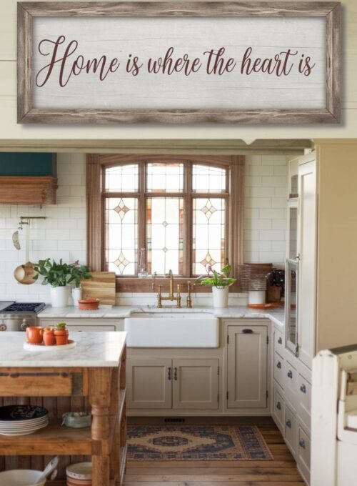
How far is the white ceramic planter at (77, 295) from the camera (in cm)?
693.8
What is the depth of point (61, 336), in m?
3.941
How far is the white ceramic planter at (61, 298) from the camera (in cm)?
687.5
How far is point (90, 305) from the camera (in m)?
6.645
